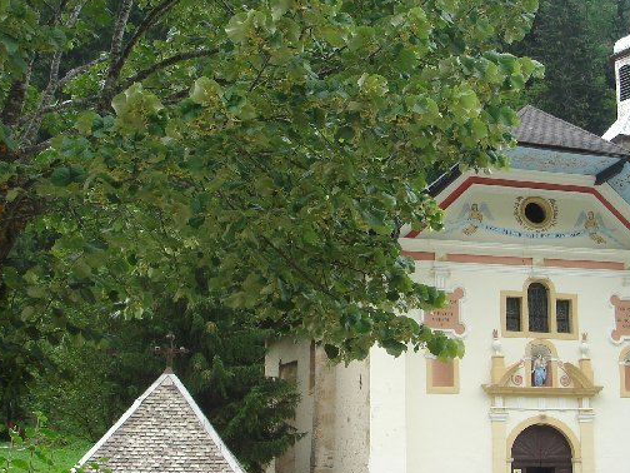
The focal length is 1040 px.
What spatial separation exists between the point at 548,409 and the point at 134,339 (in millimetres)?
9621

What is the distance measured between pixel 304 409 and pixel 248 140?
67.4 feet

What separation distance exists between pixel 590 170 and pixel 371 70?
16.0m

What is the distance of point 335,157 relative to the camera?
17.5ft

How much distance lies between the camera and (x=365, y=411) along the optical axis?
19.1 m

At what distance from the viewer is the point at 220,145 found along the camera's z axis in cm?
495

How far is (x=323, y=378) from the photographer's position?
75.0 ft

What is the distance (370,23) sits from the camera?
5.82m

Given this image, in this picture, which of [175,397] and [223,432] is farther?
[223,432]

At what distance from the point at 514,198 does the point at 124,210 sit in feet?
49.7

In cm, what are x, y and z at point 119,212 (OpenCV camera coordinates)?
(-117, -15, 628)

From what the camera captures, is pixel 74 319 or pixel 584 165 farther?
pixel 584 165

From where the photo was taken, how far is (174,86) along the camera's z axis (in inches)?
255

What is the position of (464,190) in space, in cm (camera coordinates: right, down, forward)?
(293, -89, 2022)

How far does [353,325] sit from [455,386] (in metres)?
14.6

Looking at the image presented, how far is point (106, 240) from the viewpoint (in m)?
5.77

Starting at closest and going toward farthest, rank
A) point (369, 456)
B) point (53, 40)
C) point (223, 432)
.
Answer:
point (53, 40) < point (369, 456) < point (223, 432)

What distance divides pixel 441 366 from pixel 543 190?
164 inches

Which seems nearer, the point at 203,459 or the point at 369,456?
the point at 203,459

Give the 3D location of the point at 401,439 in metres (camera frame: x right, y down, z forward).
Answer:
(1.58, 3.70, 18.80)

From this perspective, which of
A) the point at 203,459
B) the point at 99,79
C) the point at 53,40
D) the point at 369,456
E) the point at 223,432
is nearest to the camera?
the point at 53,40

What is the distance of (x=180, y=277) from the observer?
6.85 meters

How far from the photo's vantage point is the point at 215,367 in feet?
75.7
